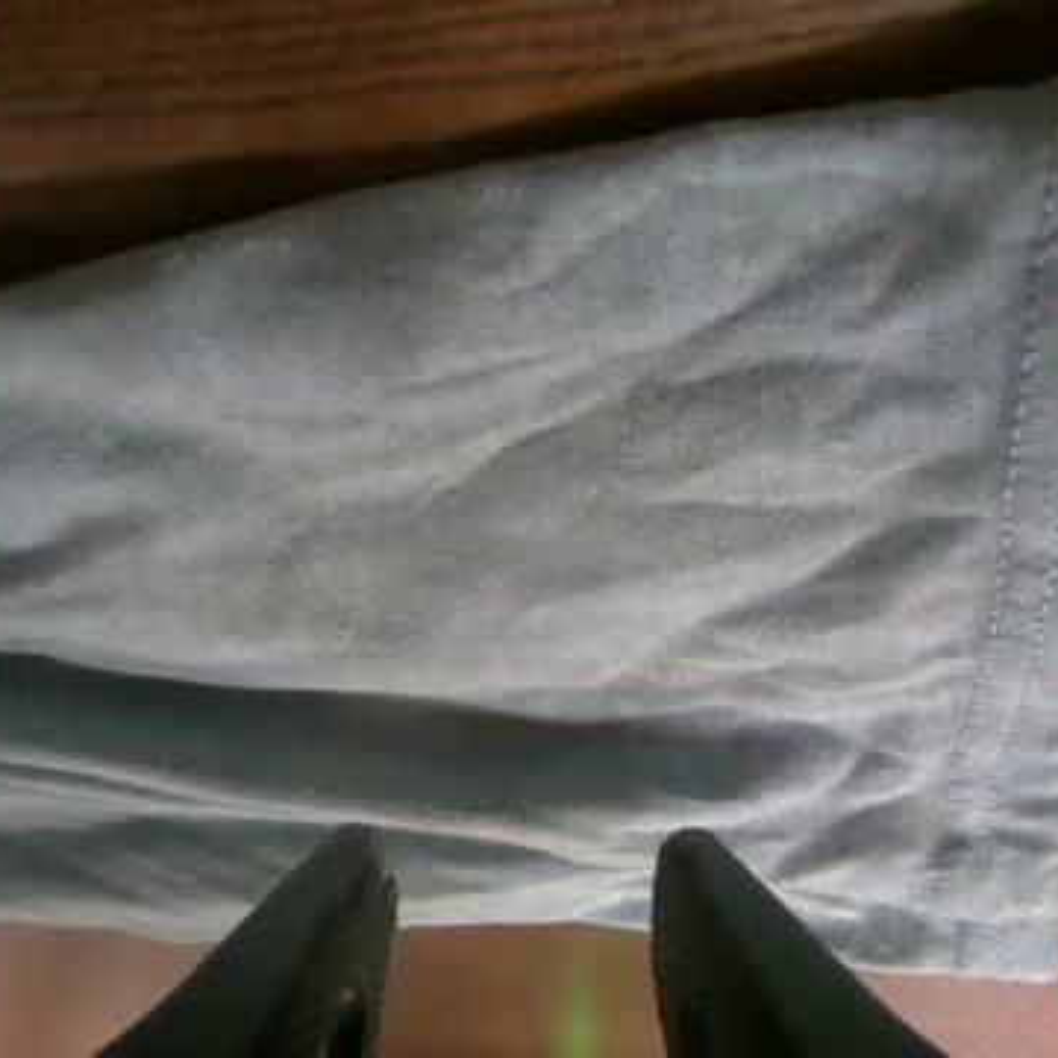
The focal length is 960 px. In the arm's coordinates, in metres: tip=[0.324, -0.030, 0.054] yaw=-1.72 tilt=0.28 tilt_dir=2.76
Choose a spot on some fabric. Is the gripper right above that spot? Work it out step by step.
Fabric: at (542, 509)
Where the gripper would land: (544, 523)
Error right in the image ≈ 0.000 m
Error up in the image ≈ 0.002 m
Image right, in the arm's axes = (cos(yaw), sin(yaw)) = (cos(-1.72), sin(-1.72)) = (-0.149, -0.989)
Image up, in the arm's axes = (-sin(yaw), cos(yaw)) = (0.989, -0.149)
Move = error right × image right + error up × image up = 0.000 × (-0.149, -0.989) + 0.002 × (0.989, -0.149) = (0.002, 0.000) m
Goal = tip + move = (0.324, -0.030) + (0.002, 0.000) = (0.326, -0.030) m
Distance to move = √(0.002² + 0.000²) = 0.002 m
Lined up (within 0.02 m)? 0.002 < 0.02, so yes
